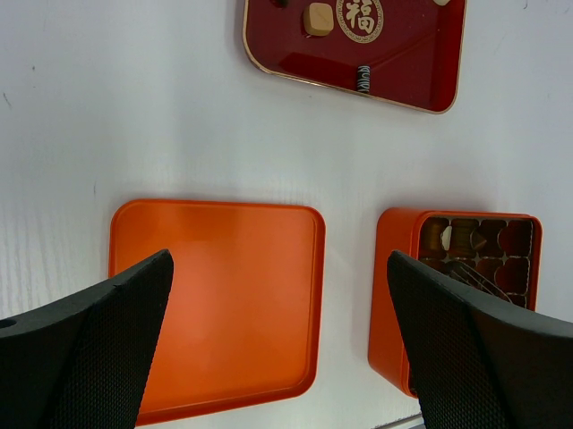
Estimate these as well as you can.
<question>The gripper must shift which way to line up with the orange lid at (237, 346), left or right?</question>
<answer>Left.</answer>
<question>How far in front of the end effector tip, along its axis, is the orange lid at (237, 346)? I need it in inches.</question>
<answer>1.3 inches.</answer>
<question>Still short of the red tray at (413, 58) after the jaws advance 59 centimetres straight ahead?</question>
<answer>No.</answer>
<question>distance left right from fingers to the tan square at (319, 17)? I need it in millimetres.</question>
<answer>Right 34 millimetres.</answer>
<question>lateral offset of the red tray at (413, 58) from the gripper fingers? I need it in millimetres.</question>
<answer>Right 140 millimetres.</answer>
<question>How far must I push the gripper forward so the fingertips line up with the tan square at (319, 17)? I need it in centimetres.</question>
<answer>25.8 centimetres.</answer>
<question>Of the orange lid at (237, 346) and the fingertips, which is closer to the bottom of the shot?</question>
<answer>The orange lid at (237, 346).</answer>
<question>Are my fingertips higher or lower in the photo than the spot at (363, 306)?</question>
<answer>Higher.</answer>
